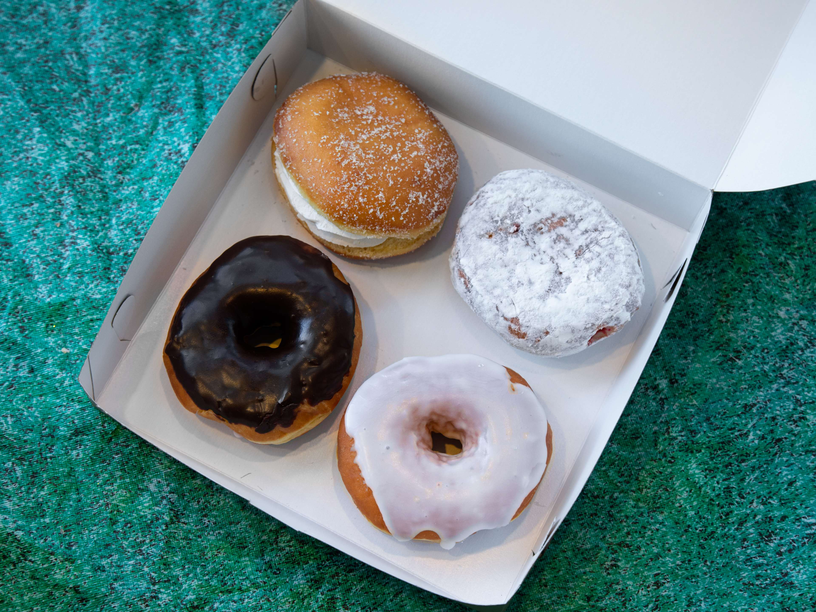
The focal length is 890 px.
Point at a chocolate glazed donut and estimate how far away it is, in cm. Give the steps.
Pixel: (264, 339)
Edge pixels: (224, 422), (310, 247)
Size in the image = √((310 - 224)² + (422 - 247)²) = 195 px
Physical size ≈ 8.3 cm
Distance from the camera = focal length · physical size / size in the image = 890 · 8.3 / 195 = 37.9 cm
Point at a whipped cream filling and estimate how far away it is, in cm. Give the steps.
Pixel: (316, 216)
Edge pixels: (275, 174), (364, 247)
Size in the image = √((364 - 275)² + (247 - 174)²) = 115 px
Physical size ≈ 5.2 cm
Distance from the camera = focal length · physical size / size in the image = 890 · 5.2 / 115 = 40.2 cm
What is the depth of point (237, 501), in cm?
39.8
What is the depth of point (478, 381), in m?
0.389
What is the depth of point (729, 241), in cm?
42.9
